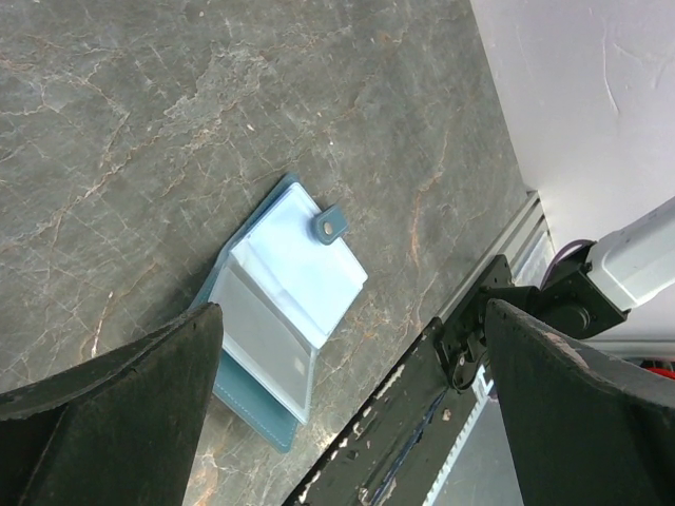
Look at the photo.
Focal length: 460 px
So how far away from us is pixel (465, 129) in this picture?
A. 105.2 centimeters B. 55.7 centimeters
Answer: B
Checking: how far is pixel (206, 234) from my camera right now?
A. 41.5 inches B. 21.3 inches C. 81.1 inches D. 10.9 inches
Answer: D
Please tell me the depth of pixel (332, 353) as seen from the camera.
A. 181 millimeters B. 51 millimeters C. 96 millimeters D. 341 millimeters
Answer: D
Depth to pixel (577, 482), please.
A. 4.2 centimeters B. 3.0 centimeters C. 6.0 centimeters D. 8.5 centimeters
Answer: D
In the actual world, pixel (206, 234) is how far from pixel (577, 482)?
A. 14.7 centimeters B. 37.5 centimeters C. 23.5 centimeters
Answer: C
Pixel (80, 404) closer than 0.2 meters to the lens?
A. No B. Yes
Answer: B
